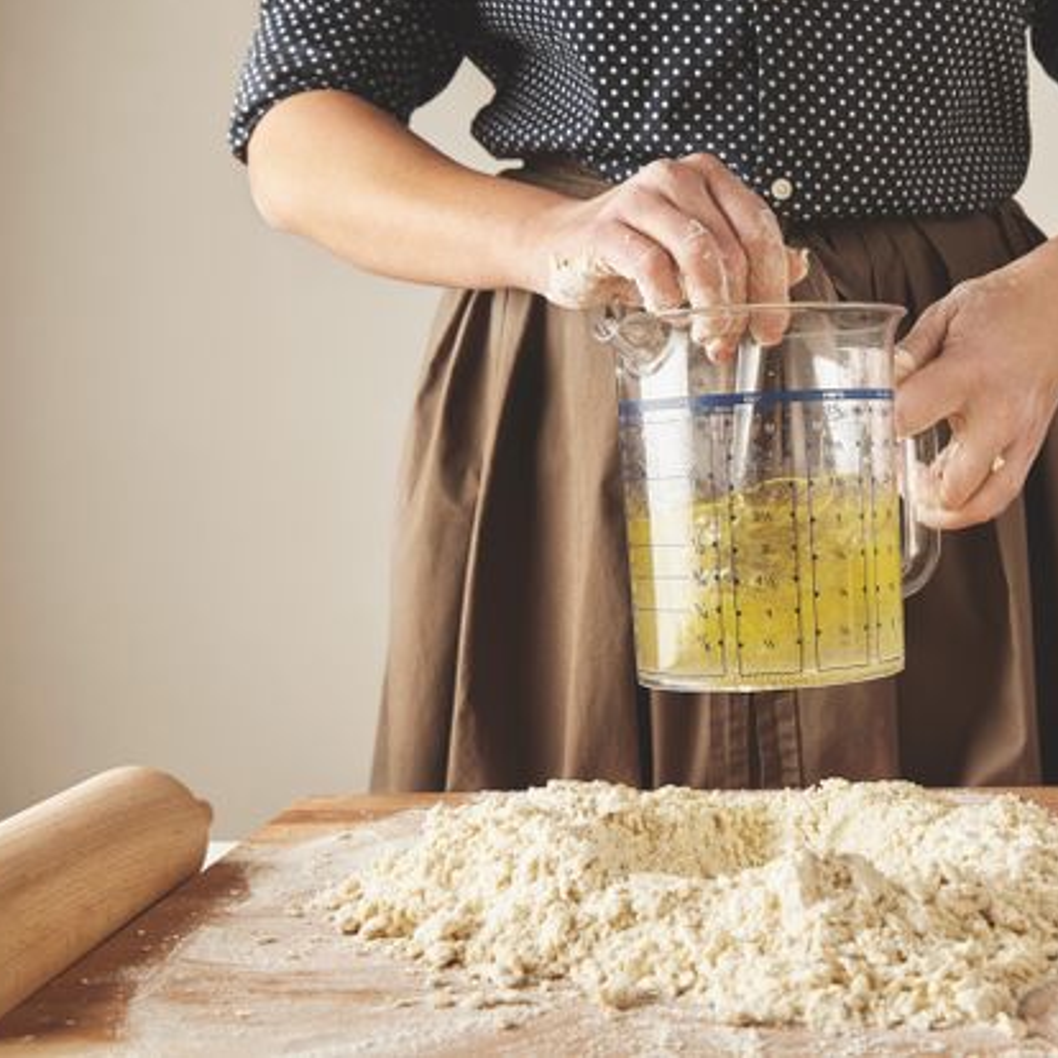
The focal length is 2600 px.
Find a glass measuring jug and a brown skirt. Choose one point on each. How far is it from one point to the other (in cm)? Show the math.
Glass measuring jug: pixel (765, 497), depth: about 103.6 cm
Brown skirt: pixel (558, 581), depth: about 142.5 cm
Gap in the image plane: about 12.6 cm
Depth gap = 142.5 - 103.6 = 38.9 cm
Total distance = sqrt(gap in the image plane^2 + depth gap^2) = sqrt(12.6^2 + 38.9^2) = 40.9 cm
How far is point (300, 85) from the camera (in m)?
1.384
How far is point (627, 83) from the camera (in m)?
1.368
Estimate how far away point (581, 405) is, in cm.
140.3
